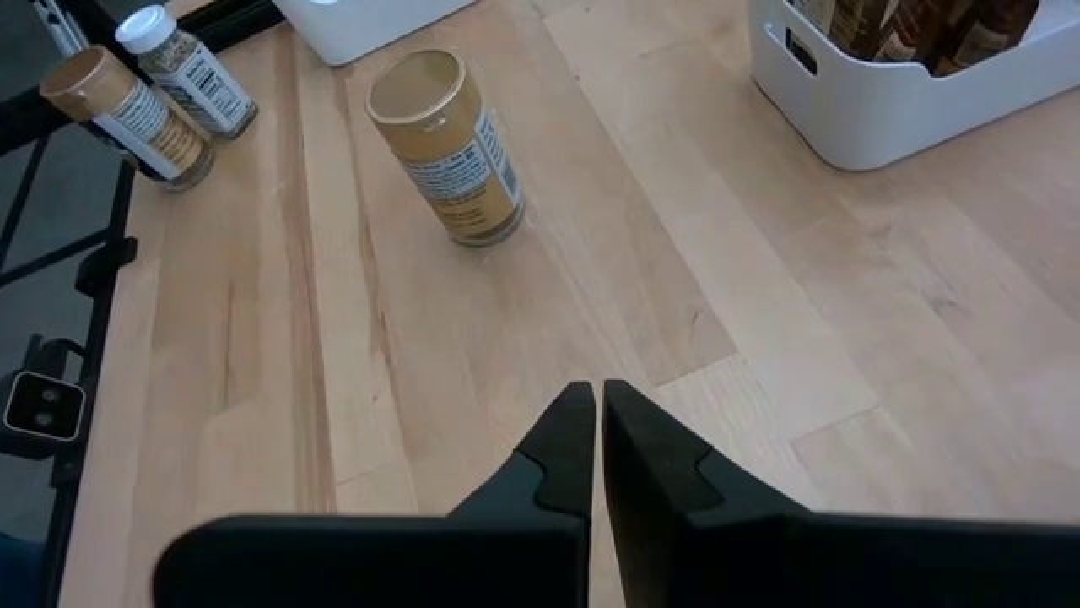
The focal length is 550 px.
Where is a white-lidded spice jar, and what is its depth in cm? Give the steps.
Pixel: (178, 59)
Opposite edges: (167, 92), (208, 51)
Apparent size = √((208 - 167)² + (92 - 51)²) = 58 px
Real size ≈ 5.1 cm
Depth = focal length · real size / apparent size = 550 · 5.1 / 58 = 48.4 cm
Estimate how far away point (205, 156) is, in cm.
49.2
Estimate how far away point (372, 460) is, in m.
0.31
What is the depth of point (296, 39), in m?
0.58
